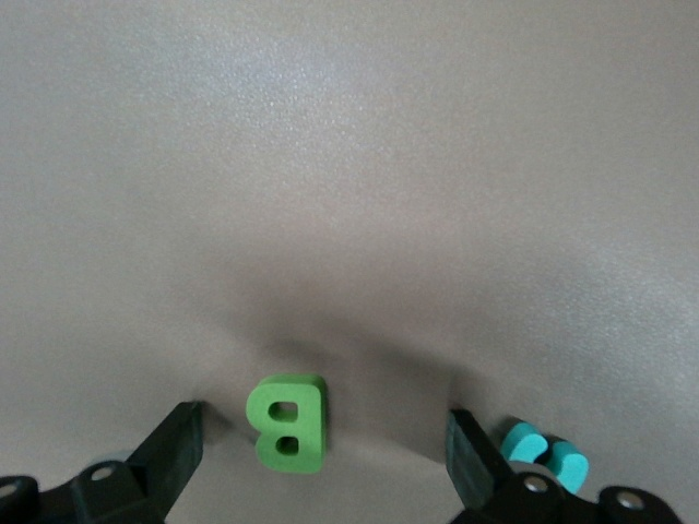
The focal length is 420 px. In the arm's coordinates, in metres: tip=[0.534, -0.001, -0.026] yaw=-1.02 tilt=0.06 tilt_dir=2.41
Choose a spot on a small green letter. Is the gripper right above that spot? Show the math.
Small green letter: at (285, 408)
Where the gripper would land: (326, 426)
Error right in the image ≈ -0.011 m
Error up in the image ≈ 0.017 m
Image right, in the arm's axes = (cos(yaw), sin(yaw)) = (cos(-1.02), sin(-1.02)) = (0.523, -0.852)
Image up, in the arm's axes = (-sin(yaw), cos(yaw)) = (0.852, 0.523)
Move = error right * image right + error up * image up = -0.011 * (0.523, -0.852) + 0.017 * (0.852, 0.523) = (0.009, 0.018) m
New position = tip + move = (0.534, -0.001) + (0.009, 0.018) = (0.543, 0.017) m
Distance to move = sqrt(0.009^2 + 0.018^2) = 0.02012 m
Lined up (within 0.02 m)? 0.02012 >= 0.02, so no
